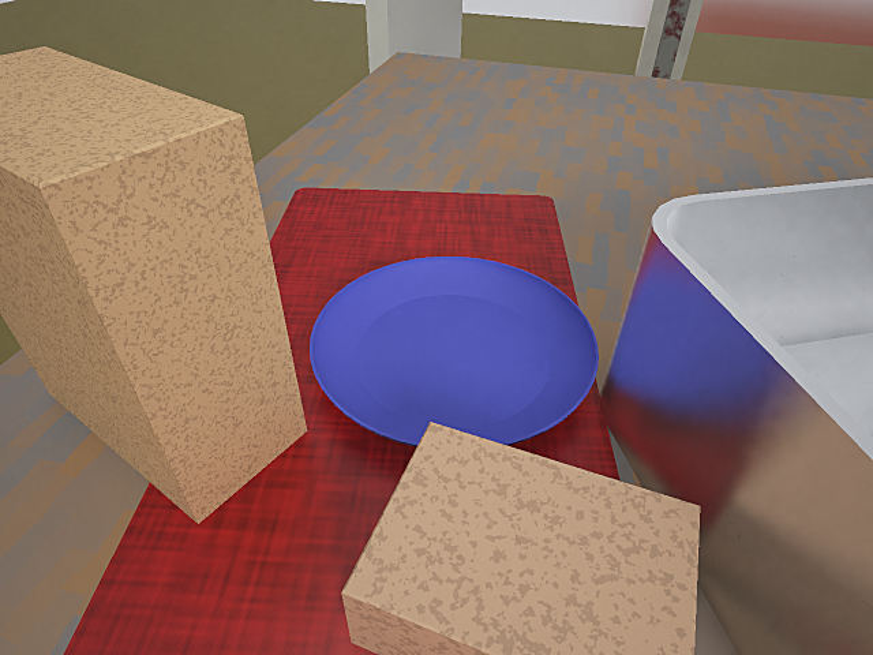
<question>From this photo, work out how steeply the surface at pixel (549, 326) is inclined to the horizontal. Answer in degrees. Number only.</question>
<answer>20</answer>
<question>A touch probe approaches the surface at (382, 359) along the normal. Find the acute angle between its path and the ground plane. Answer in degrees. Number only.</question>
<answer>90</answer>
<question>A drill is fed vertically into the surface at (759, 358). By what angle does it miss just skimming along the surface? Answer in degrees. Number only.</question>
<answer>0</answer>
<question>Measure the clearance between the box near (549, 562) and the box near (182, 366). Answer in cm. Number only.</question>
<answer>7</answer>
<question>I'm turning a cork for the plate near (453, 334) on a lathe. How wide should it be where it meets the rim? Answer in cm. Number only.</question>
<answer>15</answer>
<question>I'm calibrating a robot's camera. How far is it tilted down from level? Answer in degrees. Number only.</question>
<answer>40</answer>
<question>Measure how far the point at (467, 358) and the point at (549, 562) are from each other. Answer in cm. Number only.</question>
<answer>14</answer>
